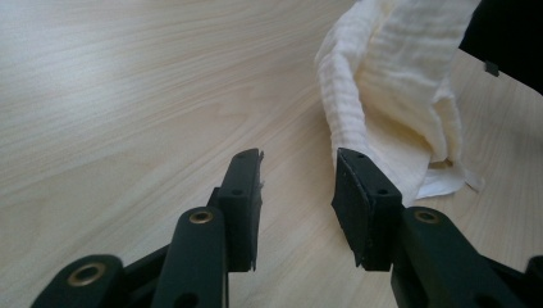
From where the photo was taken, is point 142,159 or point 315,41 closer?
point 142,159

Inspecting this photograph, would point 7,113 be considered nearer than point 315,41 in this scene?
Yes

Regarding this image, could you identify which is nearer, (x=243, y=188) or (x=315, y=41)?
(x=243, y=188)

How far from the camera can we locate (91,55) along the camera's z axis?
0.708 feet

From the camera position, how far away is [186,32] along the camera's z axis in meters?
0.273

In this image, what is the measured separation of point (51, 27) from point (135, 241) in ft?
0.668

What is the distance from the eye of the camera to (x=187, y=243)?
0.061m

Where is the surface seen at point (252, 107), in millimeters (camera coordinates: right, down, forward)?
(-15, -38, 226)

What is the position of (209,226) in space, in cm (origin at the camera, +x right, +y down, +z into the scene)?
(-1.5, 1.7, 6.7)

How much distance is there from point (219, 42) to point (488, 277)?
27.8 cm

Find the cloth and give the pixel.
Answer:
[391, 96]

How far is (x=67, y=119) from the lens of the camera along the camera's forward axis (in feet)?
0.567

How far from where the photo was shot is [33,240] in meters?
0.126

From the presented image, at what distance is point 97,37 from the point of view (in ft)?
0.762

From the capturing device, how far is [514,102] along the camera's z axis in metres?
0.381

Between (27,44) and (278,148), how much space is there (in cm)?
20.2

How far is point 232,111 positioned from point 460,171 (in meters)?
0.205

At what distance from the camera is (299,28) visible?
34.4cm
